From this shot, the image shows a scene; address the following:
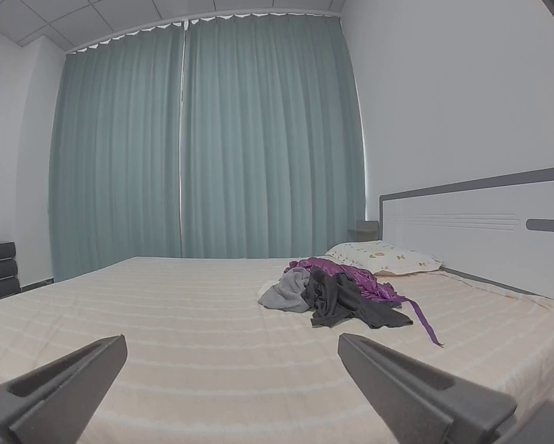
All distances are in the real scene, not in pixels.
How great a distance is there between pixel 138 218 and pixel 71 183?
0.934 meters

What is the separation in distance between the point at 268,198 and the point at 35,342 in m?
1.825

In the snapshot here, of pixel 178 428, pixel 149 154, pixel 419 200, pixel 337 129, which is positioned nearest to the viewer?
pixel 178 428

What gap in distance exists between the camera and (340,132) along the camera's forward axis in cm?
205.5

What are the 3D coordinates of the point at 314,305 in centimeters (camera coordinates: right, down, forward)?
(12.2, 25.7, 68.9)

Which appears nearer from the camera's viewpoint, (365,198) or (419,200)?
(419,200)

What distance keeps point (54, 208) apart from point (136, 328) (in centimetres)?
240.4

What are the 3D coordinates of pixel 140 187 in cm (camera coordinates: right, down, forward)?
(-125.4, -33.5, 184.9)

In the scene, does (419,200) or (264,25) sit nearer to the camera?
(419,200)

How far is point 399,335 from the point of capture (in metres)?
0.521

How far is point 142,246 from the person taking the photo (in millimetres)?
1859

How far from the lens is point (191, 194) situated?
1.911m

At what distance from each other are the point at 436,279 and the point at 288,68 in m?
2.111

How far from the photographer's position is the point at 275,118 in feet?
6.502

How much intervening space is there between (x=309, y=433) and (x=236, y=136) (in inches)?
80.29

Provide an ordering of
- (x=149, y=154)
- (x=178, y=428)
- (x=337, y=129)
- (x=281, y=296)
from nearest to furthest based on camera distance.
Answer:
(x=178, y=428), (x=281, y=296), (x=149, y=154), (x=337, y=129)

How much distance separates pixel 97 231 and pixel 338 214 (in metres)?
2.344

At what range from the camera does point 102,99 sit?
1.785m

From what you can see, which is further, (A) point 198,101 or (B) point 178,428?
(A) point 198,101

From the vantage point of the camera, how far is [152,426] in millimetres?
224

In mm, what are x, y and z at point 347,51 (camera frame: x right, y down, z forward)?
(793, -1751, 2034)

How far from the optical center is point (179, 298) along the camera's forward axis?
2.479 ft

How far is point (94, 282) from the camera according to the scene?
2.747 feet
